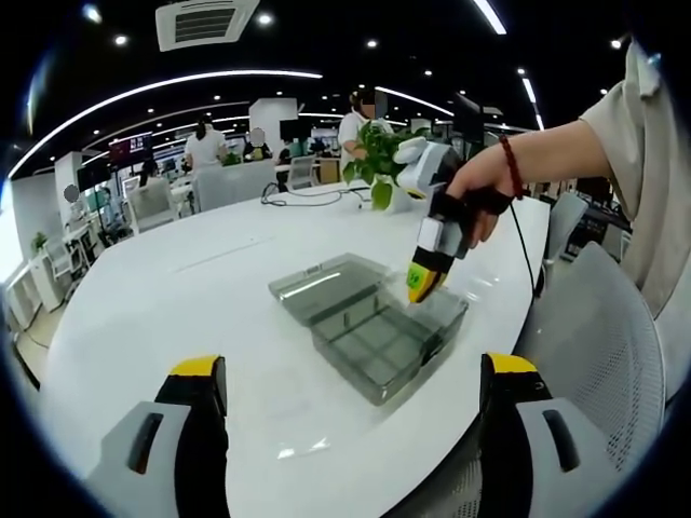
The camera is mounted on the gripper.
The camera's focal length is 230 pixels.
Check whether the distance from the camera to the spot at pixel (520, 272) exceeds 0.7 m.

no

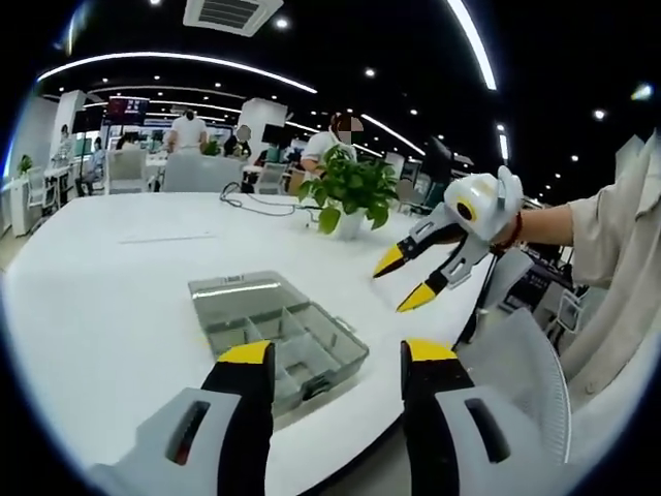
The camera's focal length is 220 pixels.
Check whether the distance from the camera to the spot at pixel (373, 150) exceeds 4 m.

yes

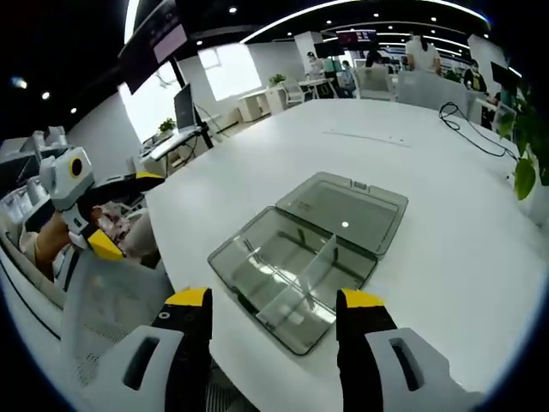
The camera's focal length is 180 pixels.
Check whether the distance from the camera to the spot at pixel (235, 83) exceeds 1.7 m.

yes

